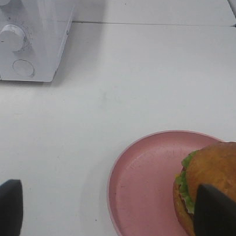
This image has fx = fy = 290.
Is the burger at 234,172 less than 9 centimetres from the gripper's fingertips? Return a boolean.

False

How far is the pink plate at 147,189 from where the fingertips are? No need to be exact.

The pink plate at 147,189 is 27 centimetres away.

